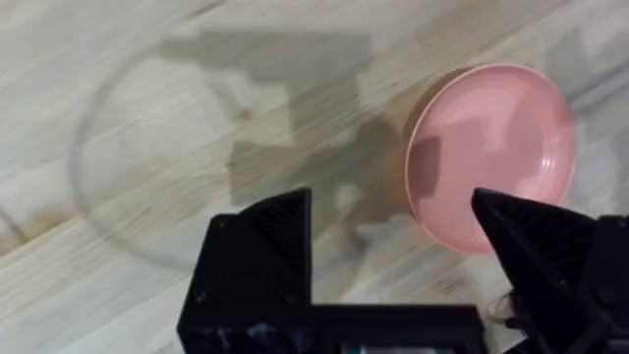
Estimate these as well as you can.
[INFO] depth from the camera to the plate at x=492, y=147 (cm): 35.0
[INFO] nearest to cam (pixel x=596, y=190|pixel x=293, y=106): pixel x=293, y=106
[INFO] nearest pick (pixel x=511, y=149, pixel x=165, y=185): pixel x=165, y=185
